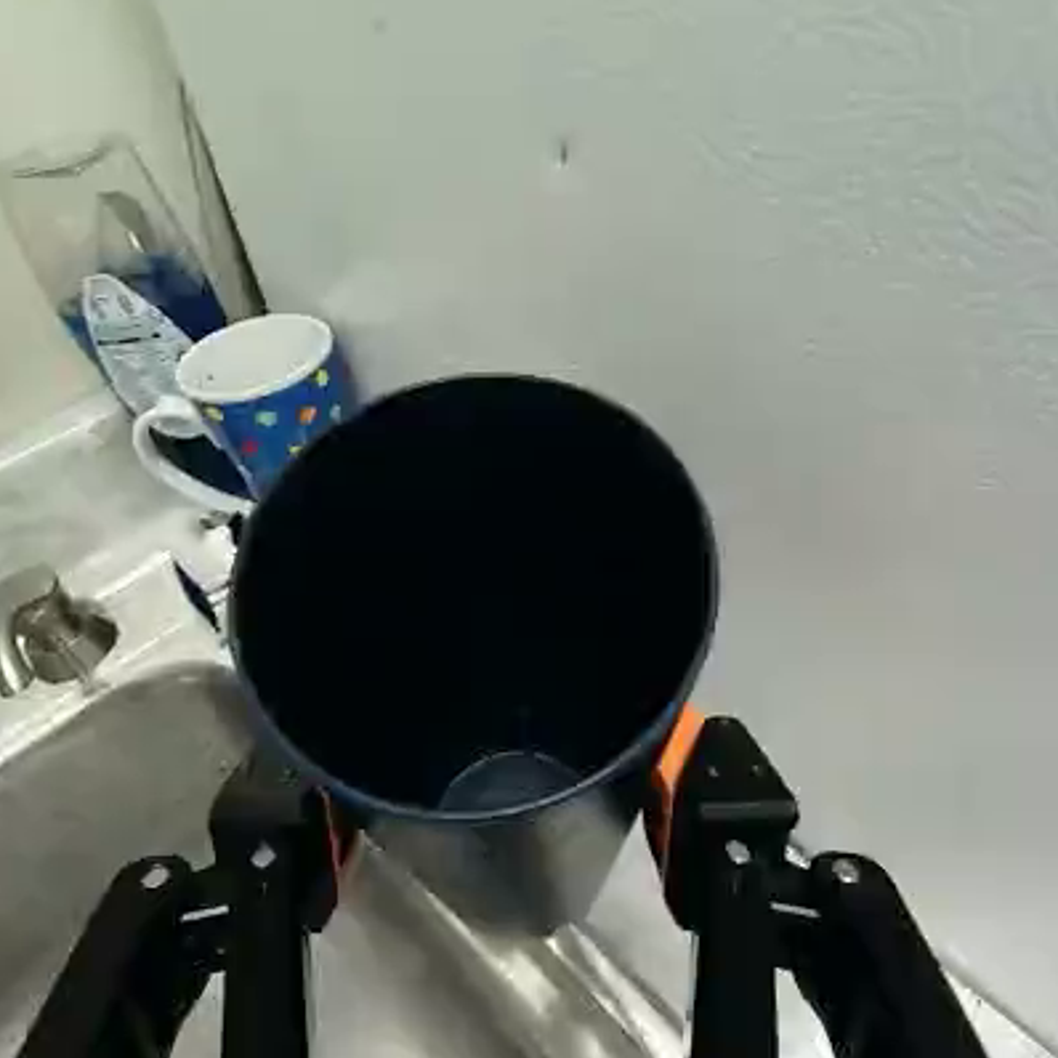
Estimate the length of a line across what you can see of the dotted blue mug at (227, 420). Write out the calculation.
Physical size: about 14.1 cm
Edge pixels: (163, 482), (325, 328)
Size in pixels = sqrt((325 - 163)^2 + (482 - 328)^2) = 224 px
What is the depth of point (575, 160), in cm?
18.6
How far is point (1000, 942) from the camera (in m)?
0.230
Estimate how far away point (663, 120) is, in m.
0.159
